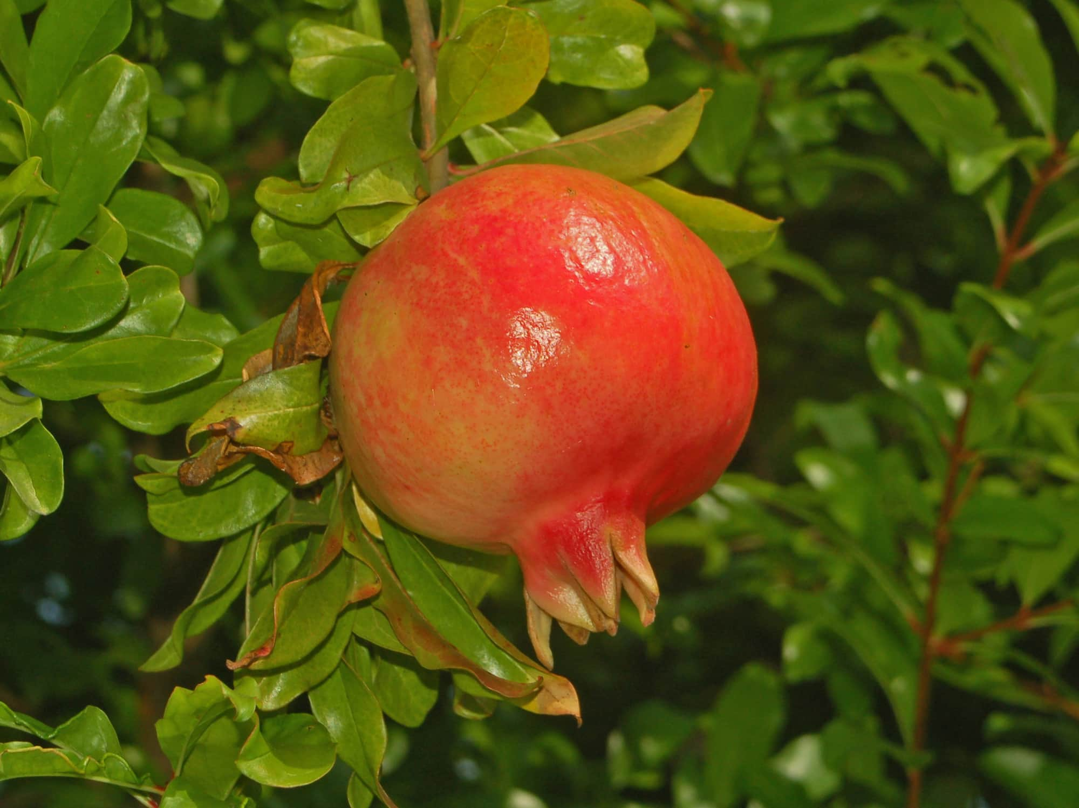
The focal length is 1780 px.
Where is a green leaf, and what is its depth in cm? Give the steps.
Location: (622, 141)
Endpoints: (484, 167), (698, 122)
Span in pixels = √((698 − 484)² + (167 − 122)²) = 219 px
True span ≈ 5.0 cm
Depth = focal length × true span ÷ span in pixels = 1780 × 5.0 ÷ 219 = 40.6 cm
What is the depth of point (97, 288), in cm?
38.1
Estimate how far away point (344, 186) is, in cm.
38.8
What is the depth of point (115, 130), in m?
0.40
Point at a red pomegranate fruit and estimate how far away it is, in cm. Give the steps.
Location: (541, 381)
Endpoints: (485, 173), (610, 631)
Span in pixels = √((610 − 485)² + (631 − 173)²) = 475 px
True span ≈ 9.7 cm
Depth = focal length × true span ÷ span in pixels = 1780 × 9.7 ÷ 475 = 36.3 cm
